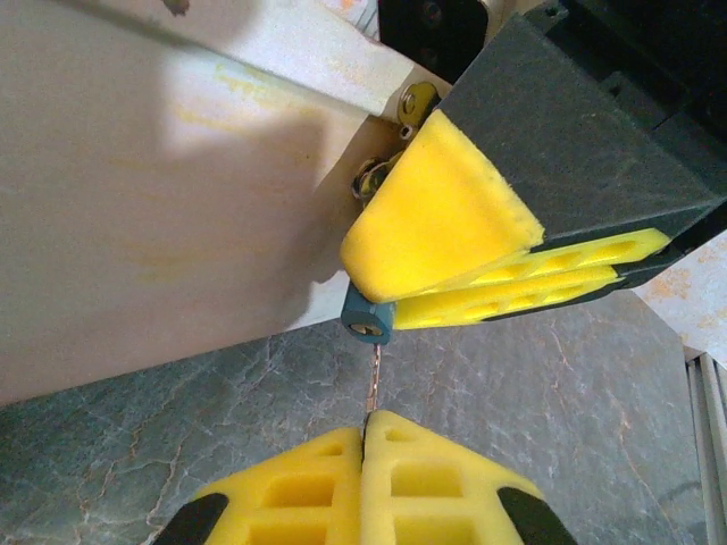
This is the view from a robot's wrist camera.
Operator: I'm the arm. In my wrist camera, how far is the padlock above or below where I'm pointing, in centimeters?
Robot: 1.9 cm up.
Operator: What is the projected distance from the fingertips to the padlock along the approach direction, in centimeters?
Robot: 1.8 cm.
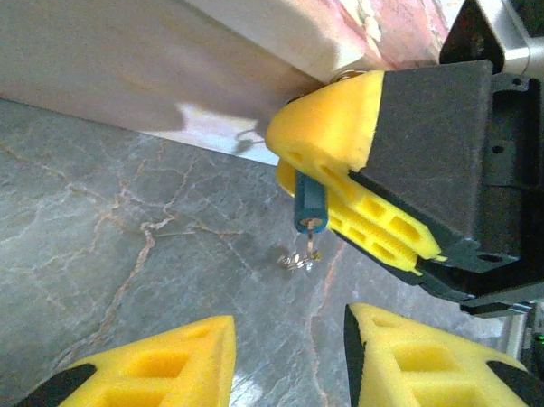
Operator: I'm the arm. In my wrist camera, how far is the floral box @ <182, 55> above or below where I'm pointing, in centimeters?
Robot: 6.3 cm up.
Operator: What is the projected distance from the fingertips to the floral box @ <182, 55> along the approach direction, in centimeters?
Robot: 3.7 cm.
